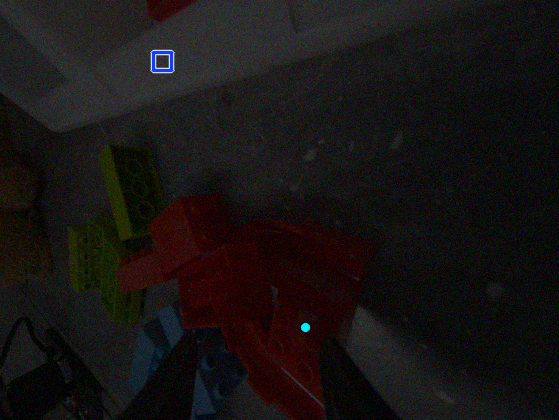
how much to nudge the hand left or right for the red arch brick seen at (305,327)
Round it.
0.02 meters right
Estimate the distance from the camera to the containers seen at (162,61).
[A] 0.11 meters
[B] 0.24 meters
A
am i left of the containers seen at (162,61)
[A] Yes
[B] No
B
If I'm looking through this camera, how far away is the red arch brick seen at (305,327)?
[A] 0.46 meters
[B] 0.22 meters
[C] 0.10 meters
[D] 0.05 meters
C
